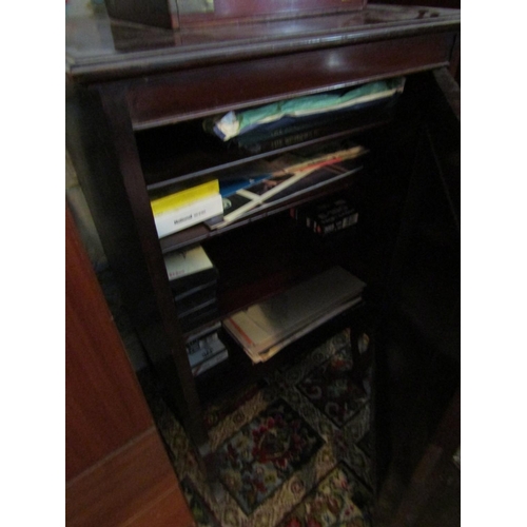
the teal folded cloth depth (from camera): 64.5 cm
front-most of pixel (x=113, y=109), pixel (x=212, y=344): pixel (x=113, y=109)
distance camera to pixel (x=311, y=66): 58.1 cm
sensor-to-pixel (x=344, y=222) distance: 93.7 cm
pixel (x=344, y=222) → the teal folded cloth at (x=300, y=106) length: 33.8 cm
